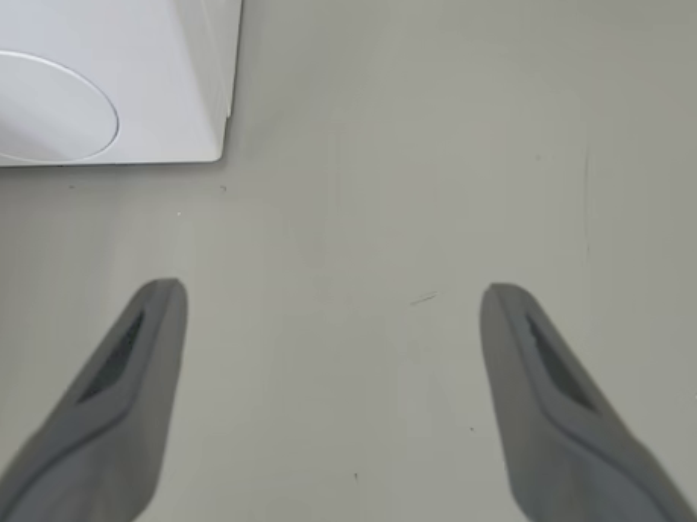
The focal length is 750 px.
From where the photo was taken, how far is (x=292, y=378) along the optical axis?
1.385ft

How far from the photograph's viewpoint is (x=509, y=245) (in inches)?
17.85

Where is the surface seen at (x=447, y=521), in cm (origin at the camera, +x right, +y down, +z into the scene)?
(4.8, 12.7, 38.9)

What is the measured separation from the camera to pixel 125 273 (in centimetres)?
45.2

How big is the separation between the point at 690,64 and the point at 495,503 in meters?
0.319

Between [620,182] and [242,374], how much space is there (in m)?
0.255

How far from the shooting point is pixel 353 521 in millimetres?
390

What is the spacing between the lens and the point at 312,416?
16.26 inches

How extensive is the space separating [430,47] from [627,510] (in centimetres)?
48.4

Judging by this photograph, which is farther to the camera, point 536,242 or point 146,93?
point 536,242

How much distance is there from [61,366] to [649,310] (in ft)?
1.087

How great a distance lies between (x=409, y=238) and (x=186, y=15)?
18.5cm

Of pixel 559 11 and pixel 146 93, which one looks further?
pixel 559 11

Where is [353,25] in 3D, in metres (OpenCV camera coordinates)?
(0.004, -0.170, 0.533)

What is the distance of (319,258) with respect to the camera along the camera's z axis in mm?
453

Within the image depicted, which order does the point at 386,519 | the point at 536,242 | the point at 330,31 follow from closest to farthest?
the point at 386,519 < the point at 536,242 < the point at 330,31

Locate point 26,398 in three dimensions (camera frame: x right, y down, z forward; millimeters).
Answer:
(-179, 77, 423)

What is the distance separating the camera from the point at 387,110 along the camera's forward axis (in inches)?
19.63

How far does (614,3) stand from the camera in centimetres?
53.5

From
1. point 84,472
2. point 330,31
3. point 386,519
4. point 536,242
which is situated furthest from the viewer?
point 330,31

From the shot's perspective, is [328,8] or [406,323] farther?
[328,8]

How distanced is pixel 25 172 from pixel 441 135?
27.5 cm

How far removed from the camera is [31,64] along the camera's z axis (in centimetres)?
37.3
